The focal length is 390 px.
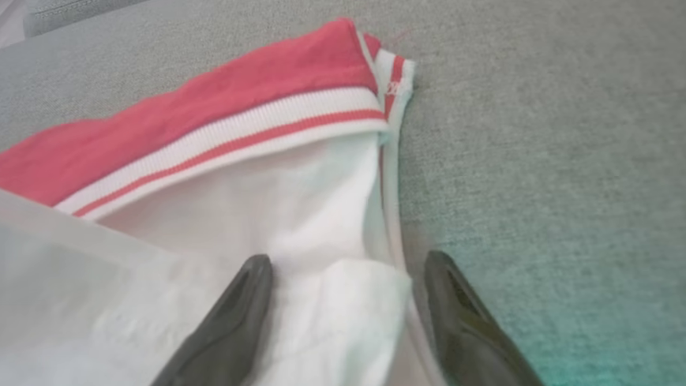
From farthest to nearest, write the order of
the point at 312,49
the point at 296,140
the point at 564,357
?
1. the point at 312,49
2. the point at 296,140
3. the point at 564,357

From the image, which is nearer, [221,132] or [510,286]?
[510,286]

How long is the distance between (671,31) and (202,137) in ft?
0.500

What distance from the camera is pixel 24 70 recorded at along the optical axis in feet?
0.764

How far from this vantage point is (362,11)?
0.175 metres

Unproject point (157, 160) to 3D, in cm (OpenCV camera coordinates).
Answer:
(-5.3, -0.9, 11.1)

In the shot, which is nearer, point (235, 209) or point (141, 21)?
point (235, 209)

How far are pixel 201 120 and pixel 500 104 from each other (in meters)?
0.090

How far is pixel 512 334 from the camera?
0.082m

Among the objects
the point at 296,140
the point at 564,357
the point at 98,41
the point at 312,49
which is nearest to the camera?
the point at 564,357

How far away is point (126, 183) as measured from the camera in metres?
0.109

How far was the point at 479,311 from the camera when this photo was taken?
0.078 m

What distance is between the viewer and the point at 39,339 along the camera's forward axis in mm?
84

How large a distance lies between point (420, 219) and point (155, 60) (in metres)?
0.157

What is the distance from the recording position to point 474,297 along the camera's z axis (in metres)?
0.082

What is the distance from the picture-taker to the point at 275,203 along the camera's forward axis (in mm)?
105

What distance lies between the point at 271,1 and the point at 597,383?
0.209 m

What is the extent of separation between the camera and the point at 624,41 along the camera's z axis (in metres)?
0.130

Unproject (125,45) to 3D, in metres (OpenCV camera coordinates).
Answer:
(-0.117, -0.079, 0.215)

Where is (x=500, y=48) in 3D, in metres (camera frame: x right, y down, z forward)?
(0.054, -0.049, 0.139)

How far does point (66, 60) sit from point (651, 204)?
0.910 ft

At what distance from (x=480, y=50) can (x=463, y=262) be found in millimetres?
83

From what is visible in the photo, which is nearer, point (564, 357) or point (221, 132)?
point (564, 357)
